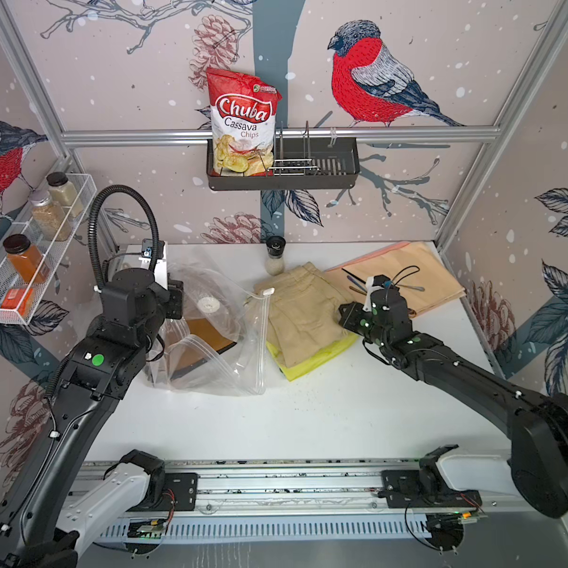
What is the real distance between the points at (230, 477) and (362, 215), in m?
0.91
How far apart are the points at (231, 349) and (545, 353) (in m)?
0.78
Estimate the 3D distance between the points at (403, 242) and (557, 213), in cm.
47.3
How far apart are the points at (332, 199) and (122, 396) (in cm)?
93.6
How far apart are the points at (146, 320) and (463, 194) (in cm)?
106.4
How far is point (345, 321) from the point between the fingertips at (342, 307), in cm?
11.4
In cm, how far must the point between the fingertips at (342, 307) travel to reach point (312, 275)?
13.9
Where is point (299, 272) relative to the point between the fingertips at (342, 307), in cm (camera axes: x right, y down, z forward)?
-9.6, -9.0, 12.6
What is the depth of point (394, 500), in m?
0.73
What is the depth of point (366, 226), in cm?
124.4
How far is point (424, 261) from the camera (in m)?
1.18
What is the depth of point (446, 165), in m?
1.08
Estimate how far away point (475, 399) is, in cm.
51.0
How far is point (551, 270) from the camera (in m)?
0.81
